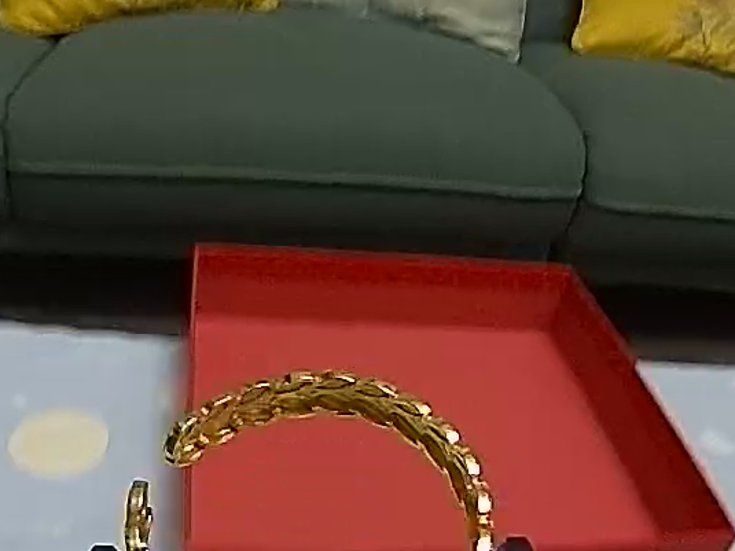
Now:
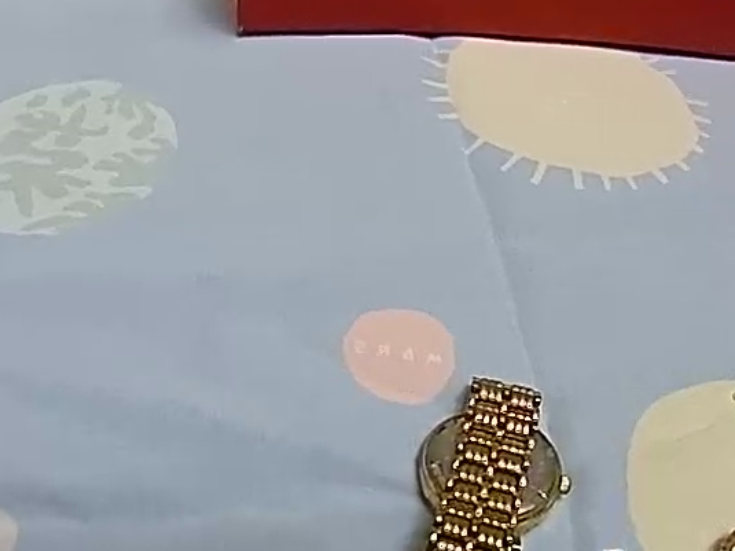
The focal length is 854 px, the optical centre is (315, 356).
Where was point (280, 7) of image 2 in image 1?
out of view
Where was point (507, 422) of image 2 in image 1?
out of view
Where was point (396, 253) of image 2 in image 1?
out of view
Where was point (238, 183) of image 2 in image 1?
out of view
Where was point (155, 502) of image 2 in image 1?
out of view
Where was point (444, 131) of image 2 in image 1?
out of view
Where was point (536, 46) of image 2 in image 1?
out of view
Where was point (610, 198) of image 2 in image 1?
out of view
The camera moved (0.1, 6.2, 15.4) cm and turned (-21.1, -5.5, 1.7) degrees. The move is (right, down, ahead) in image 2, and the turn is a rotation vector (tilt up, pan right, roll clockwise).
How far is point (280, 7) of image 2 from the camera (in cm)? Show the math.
Same point in image 1: out of view, so can't triangulate
Estimated depth ~ 18.9 cm
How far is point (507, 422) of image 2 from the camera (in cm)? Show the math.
Same point in image 1: out of view, so can't triangulate
Estimated depth ~ 13.2 cm
